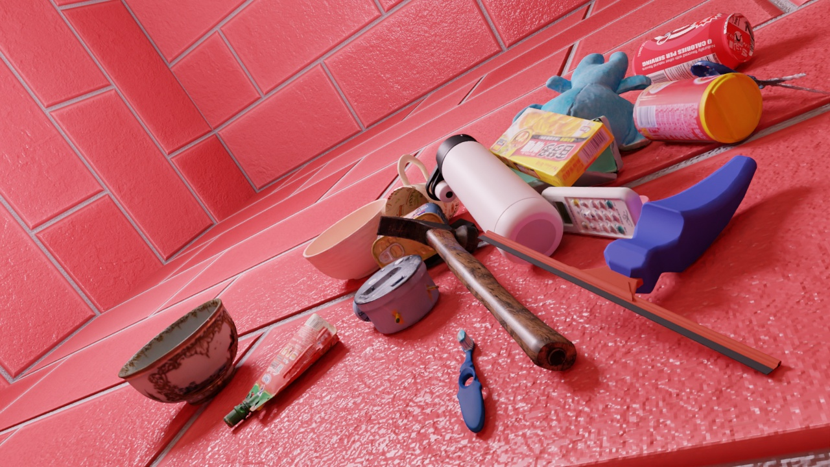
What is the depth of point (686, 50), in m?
0.768
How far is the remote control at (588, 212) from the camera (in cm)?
56.9
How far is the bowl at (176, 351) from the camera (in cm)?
80.4
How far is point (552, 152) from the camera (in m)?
0.660
